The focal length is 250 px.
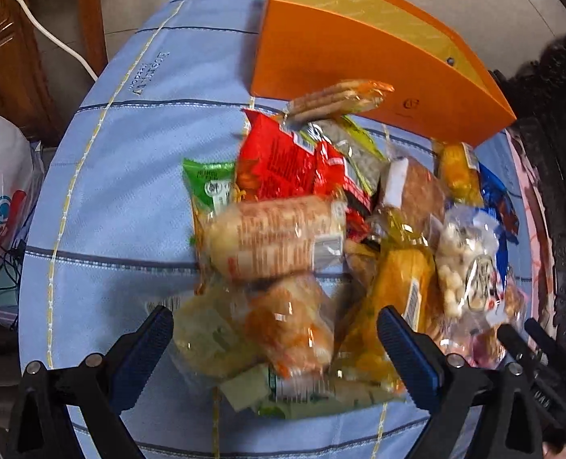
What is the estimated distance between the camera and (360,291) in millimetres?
199

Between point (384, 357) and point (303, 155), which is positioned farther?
point (303, 155)

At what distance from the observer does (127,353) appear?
6.6cm

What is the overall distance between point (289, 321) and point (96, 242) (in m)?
0.169

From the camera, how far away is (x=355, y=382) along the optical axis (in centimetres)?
11.3

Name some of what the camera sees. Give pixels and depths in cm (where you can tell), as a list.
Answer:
- wooden chair (15, 54)
- orange-and-white clear packet (298, 325)
- pale roll-shaped packet (273, 240): 13.1 cm
- open orange box (342, 54): 17.6 cm
- blue cloth (108, 200): 17.4 cm

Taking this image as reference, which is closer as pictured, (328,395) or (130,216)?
(328,395)

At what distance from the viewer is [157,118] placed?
20.4cm

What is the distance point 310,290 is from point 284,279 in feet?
0.053

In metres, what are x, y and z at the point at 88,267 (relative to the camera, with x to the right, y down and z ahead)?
(-0.159, 0.029, 0.157)

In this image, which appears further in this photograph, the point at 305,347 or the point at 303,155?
the point at 303,155

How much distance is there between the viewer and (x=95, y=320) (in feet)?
0.483

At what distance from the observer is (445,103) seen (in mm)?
211

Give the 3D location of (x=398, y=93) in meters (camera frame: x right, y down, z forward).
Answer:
(0.122, -0.144, 0.214)

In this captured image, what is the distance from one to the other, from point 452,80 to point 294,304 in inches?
10.30

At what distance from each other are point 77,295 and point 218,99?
8.93 inches

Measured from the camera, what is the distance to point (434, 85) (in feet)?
0.627

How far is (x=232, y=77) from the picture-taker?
0.772ft
